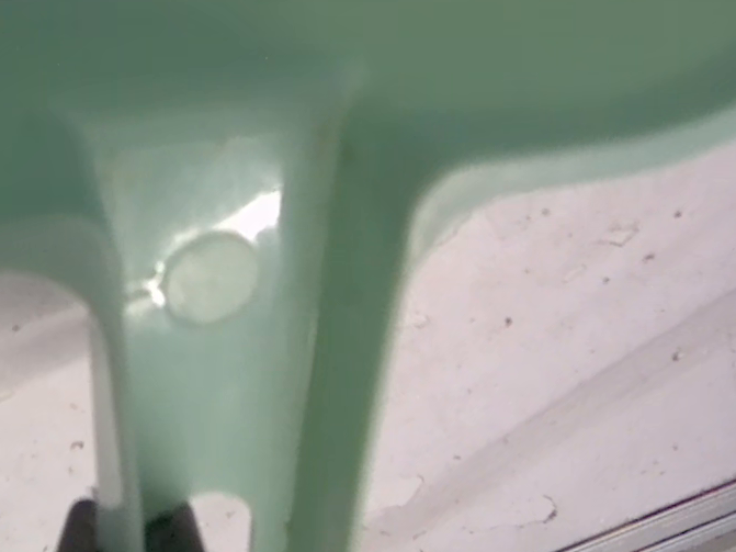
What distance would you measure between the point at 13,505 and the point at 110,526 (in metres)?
0.071

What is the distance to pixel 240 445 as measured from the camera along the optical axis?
0.089 m

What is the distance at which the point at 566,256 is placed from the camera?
0.499ft

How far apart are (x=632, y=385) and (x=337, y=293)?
0.139m

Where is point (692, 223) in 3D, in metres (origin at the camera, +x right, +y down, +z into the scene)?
(0.056, -0.011, 0.161)

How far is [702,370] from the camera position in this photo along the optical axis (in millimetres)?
213

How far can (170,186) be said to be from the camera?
2.68 inches

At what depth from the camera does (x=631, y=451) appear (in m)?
0.235

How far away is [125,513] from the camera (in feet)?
0.252

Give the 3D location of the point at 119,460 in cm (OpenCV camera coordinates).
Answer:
(-2.5, 1.7, 7.3)

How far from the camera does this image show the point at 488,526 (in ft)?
0.773

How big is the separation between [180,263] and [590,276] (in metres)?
0.105

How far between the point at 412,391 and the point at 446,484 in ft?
0.156

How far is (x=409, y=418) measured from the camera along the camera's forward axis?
173 mm

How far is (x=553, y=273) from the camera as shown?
155mm

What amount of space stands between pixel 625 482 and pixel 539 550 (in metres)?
0.035

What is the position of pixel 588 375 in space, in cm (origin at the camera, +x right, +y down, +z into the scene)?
(4.4, 1.8, 19.2)
